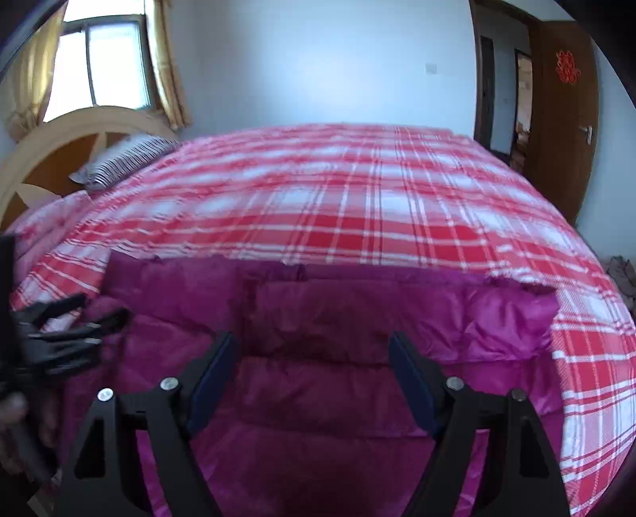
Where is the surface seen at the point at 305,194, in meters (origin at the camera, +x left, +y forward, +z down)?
(0.010, 0.406, -0.130)

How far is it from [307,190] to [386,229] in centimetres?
17.4

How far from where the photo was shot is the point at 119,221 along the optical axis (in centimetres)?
46.7

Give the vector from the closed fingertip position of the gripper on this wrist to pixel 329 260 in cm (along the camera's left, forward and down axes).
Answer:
(-2.1, 15.5, -4.8)

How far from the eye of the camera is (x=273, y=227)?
1.125ft

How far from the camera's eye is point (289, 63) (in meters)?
1.492

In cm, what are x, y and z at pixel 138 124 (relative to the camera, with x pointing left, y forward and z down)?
(111.5, 106.3, -94.4)

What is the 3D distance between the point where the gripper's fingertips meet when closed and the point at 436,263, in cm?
20.3

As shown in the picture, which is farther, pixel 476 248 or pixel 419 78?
pixel 419 78

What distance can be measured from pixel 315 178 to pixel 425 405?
1.475ft

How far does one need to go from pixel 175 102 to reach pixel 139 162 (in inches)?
30.36

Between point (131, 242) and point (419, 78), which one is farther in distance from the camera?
point (419, 78)

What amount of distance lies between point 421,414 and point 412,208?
1.099 ft

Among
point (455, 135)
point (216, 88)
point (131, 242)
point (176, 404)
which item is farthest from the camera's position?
point (216, 88)

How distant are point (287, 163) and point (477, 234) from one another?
1.494 feet

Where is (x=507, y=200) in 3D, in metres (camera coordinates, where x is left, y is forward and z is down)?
(-0.398, 0.360, -0.142)

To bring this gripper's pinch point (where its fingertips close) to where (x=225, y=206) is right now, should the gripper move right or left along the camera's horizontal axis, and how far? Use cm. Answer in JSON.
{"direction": "left", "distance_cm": 15.8}

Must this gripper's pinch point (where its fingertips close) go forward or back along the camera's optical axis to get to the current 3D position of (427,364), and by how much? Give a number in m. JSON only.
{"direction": "back", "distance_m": 0.045}

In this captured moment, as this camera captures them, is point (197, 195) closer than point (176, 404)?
No

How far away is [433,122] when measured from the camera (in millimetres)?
1594

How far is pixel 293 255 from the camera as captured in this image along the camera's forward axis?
29.5 centimetres

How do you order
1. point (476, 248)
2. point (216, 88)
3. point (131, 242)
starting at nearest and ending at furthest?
point (476, 248) < point (131, 242) < point (216, 88)

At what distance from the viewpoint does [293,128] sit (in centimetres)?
102.1

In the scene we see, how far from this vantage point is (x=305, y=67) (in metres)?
1.501

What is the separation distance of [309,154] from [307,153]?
12 millimetres

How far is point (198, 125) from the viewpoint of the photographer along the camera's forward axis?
6.340 ft

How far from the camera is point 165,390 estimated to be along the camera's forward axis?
67 mm
